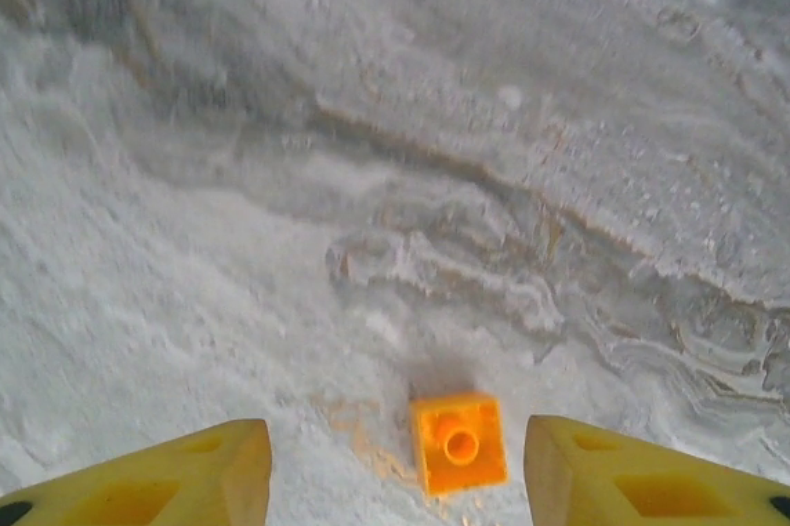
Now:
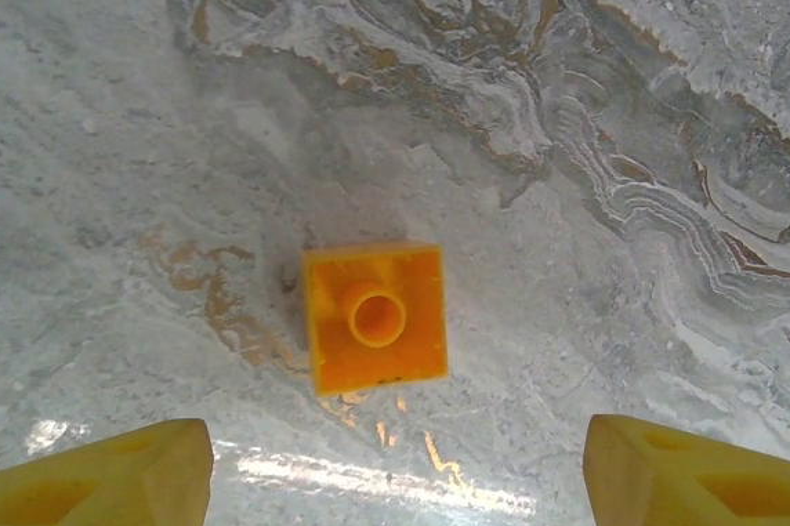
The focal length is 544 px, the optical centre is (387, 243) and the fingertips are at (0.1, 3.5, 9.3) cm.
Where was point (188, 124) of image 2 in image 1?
[338, 327]
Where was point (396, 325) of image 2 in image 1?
[473, 449]
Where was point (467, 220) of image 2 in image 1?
[513, 374]
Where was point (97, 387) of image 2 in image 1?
[285, 495]
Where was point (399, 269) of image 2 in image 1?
[471, 412]
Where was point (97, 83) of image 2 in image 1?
[287, 308]
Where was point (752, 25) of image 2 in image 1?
[696, 227]
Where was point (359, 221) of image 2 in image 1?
[443, 379]
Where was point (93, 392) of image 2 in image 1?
[283, 499]
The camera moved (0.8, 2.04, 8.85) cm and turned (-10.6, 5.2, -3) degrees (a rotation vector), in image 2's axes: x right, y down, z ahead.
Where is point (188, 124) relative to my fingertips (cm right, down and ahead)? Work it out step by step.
Same point in image 1: (338, 327)
Lens distortion: small
Corrected for the turn = (338, 327) rotated by (10.6, -5.2, 3) degrees = (287, 222)
Shift in x = 287 − 188 = 99 px
Pixels from centre = 287 − 387 = -100 px
Depth = (focal length × move right − pixels from centre × move ahead) / shift = (544 × 0.8 − (-100) × 8.85) / 99 = (435.2 − (-885)) / 99 = 1320.2 / 99 = 13.3 cm
Right of the camera = (x − centre x) × depth / focal length = (188 − 387) × 13.3 / 544 = -4.9 cm
Down from the camera = (y − centre y) × depth / focal length = (124 − 243) × 13.3 / 544 = -2.9 cm
Offset = (right, down, depth) − fingertips = (-4.9, -2.9, 13.3) − (0.1, 3.5, 9.3) = (-5.0, -6.4, 4.0) cm
Is that point where the fingertips would close? no
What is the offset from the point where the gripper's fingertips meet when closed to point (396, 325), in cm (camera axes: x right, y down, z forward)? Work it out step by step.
Same point in image 1: (473, 449)
Lens distortion: small, but the point shifts too little to triangulate reliably
Estimated depth ≈ 12.7 cm
Right of the camera = (x − centre x) × depth / focal length = (396 − 387) × 12.7 / 544 = 0.2 cm
Down from the camera = (y − centre y) × depth / focal length = (325 − 243) × 12.7 / 544 = 1.9 cm
Offset = (right, down, depth) − fingertips = (0.2, 1.9, 12.7) − (0.1, 3.5, 9.3) = (0.1, -1.6, 3.4) cm
Is that point where the fingertips would close? no
